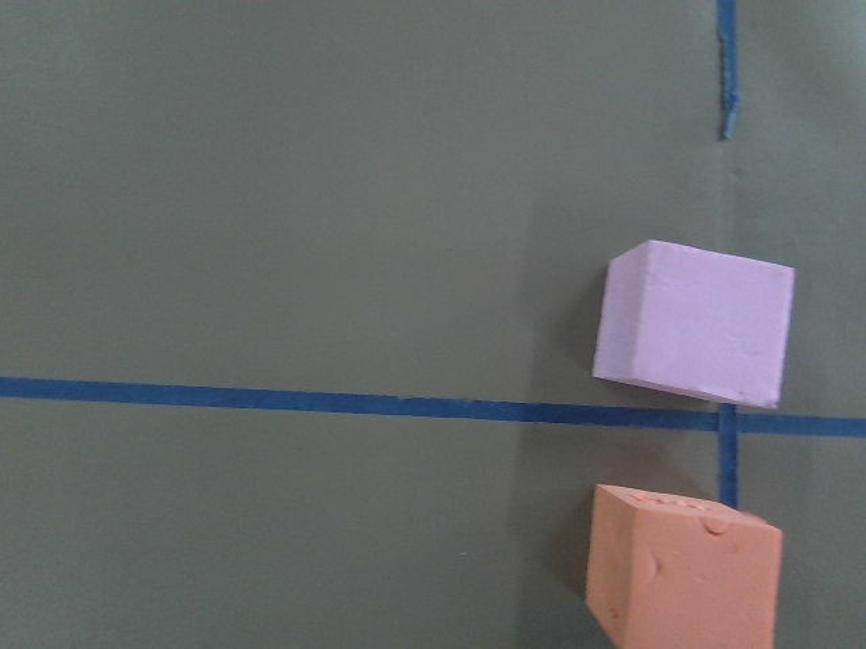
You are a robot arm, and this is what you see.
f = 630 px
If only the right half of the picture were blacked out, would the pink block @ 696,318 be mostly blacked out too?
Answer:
yes
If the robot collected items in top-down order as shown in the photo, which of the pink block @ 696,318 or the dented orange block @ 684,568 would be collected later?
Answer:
the dented orange block
